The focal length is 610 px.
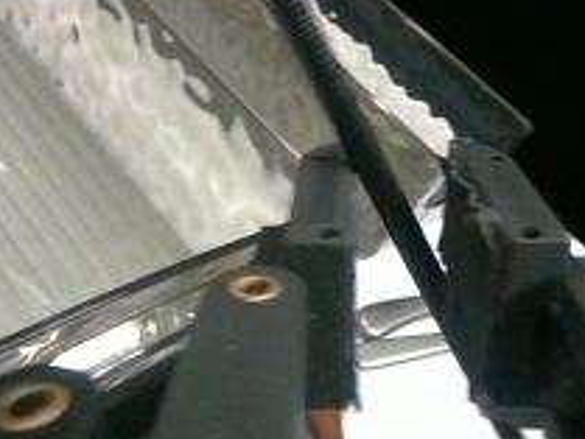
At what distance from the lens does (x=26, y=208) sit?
0.256m

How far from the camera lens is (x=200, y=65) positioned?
0.253 m

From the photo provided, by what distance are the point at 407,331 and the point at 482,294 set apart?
23.8 centimetres

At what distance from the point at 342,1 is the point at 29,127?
26.8 cm

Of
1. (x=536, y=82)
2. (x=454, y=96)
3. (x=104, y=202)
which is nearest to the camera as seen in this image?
(x=104, y=202)

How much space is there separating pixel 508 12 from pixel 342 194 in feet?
3.621

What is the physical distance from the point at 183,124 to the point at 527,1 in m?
0.958

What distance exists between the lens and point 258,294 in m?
0.073

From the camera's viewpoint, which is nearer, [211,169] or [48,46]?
[211,169]

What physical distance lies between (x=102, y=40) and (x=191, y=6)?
0.312ft

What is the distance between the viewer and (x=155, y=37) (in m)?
0.265

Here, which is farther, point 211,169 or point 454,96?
point 454,96

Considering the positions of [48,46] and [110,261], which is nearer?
[110,261]

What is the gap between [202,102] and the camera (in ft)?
0.847

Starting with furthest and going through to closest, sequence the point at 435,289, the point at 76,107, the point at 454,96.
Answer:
the point at 454,96, the point at 76,107, the point at 435,289

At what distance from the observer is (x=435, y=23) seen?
3.813 feet

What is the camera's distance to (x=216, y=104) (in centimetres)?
25.3

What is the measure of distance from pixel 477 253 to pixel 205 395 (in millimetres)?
45

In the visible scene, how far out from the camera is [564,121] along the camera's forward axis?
103.1cm

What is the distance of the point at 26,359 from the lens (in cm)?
14.3

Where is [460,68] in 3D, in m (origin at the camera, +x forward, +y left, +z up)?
(0.425, -0.122, 0.109)

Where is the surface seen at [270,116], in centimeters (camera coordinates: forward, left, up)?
(35.1, 1.2, 6.0)

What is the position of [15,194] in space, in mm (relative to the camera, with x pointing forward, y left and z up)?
(258, 112, 11)
